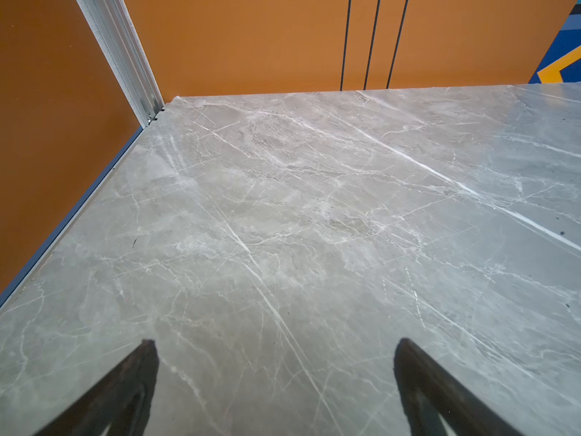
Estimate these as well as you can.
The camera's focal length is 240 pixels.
- lens-to-surface at (97,77) distance: 34 centimeters.
- the surface at (377,138) or the surface at (219,274) farther away: The surface at (377,138).
- closer to camera (the surface at (476,40) vs the surface at (343,372)): The surface at (343,372).
